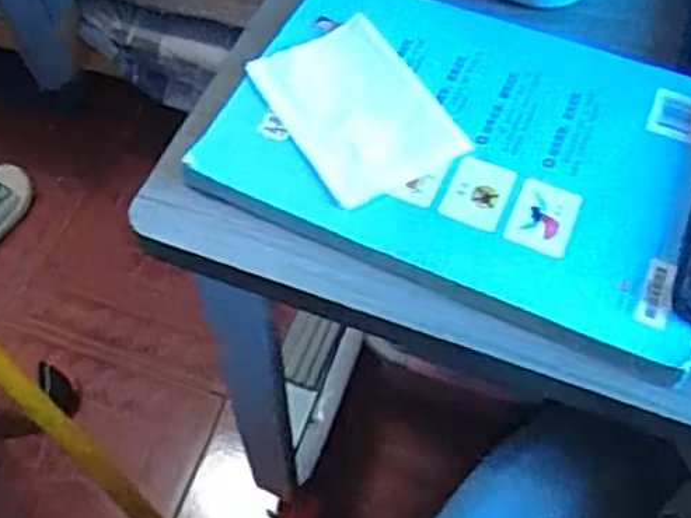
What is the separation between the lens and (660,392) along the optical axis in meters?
0.42

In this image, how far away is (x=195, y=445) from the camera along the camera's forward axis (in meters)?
1.11

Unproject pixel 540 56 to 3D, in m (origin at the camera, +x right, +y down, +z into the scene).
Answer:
(0.130, -0.136, 0.515)

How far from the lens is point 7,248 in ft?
4.15

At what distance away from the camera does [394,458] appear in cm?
111.8

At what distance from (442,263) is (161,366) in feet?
2.76

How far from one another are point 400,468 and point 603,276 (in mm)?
737

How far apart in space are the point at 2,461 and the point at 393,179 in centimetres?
89.7

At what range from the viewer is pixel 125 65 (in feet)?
3.81

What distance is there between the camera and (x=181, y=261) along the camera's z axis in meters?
0.46

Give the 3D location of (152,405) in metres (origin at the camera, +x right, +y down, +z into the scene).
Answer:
(-0.279, 0.204, 1.149)

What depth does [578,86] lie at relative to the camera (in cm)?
50.0

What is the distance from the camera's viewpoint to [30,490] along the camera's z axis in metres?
1.12

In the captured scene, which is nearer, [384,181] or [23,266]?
[384,181]

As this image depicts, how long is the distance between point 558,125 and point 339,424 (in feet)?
2.40

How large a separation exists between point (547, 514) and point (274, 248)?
0.726 ft

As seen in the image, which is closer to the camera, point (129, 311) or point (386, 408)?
point (386, 408)

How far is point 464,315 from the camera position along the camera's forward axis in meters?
0.43

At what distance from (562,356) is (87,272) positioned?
39.12 inches

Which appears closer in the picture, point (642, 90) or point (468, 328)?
point (468, 328)

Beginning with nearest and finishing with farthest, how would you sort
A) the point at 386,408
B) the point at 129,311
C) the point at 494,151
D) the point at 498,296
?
1. the point at 498,296
2. the point at 494,151
3. the point at 386,408
4. the point at 129,311

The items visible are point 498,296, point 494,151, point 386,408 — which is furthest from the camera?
point 386,408

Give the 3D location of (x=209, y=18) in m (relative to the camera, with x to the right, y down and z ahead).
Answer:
(-0.196, -0.347, 1.081)
